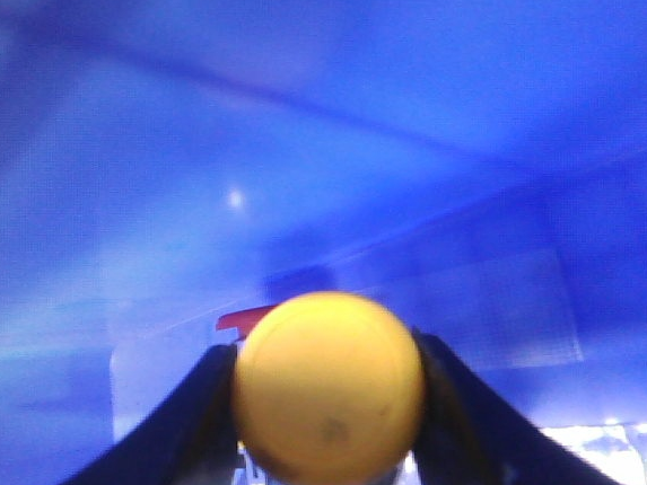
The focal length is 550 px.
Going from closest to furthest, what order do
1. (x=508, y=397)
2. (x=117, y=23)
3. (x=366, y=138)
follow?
1. (x=117, y=23)
2. (x=366, y=138)
3. (x=508, y=397)

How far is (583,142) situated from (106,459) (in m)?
0.118

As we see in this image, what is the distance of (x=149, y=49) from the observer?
7.0 centimetres

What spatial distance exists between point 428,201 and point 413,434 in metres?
0.088

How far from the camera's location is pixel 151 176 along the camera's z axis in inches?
4.21

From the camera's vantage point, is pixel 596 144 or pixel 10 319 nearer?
pixel 596 144

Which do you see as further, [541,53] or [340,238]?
[340,238]

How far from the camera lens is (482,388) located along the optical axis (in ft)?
0.281

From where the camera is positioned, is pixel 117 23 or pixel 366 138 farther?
pixel 366 138

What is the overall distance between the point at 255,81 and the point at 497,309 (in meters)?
0.112

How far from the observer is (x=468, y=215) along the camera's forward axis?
0.168 m

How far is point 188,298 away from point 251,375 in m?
0.137

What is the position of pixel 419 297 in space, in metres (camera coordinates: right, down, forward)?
(0.031, 0.018, 0.182)

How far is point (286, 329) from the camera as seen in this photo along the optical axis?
9.8 centimetres

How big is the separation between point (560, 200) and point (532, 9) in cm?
8.4

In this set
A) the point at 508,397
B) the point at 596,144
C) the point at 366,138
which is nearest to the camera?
the point at 366,138

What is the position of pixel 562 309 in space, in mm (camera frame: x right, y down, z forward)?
(64, 18, 151)

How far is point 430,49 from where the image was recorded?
0.081 metres

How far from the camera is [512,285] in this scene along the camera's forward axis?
16.1 cm

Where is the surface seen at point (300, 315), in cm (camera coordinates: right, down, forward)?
(-0.4, 1.3, 10.0)

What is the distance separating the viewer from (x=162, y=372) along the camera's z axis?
28.7 centimetres

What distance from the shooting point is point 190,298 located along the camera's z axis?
0.749ft

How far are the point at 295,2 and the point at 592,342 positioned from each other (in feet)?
0.400
